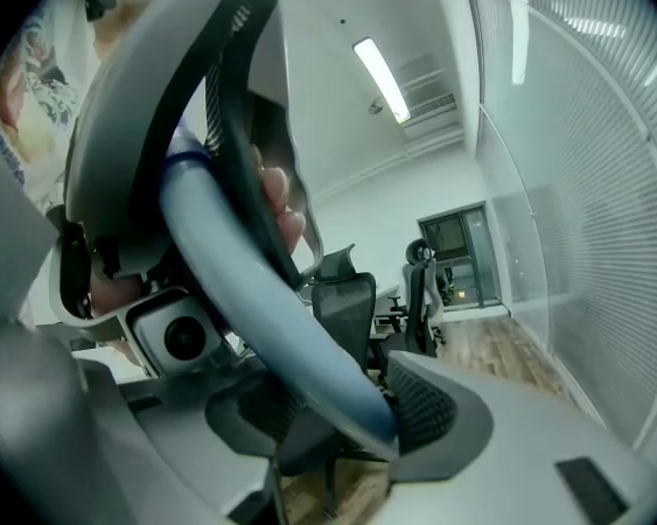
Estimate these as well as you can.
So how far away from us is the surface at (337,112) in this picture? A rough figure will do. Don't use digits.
two hundred forty-six centimetres
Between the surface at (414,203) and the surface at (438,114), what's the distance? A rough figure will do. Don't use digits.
one hundred fifty-nine centimetres
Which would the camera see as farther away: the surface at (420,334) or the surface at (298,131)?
the surface at (298,131)
